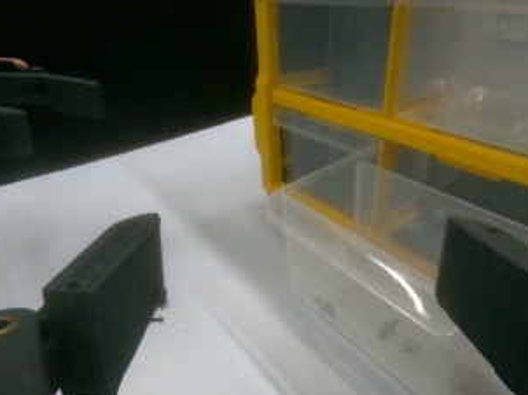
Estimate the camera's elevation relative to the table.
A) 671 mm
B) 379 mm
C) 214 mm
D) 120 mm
C) 214 mm
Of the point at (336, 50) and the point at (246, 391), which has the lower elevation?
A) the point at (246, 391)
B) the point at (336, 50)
A) the point at (246, 391)
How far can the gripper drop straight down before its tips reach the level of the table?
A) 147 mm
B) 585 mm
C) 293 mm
A) 147 mm
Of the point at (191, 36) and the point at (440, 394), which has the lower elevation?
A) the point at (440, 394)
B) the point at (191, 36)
A) the point at (440, 394)
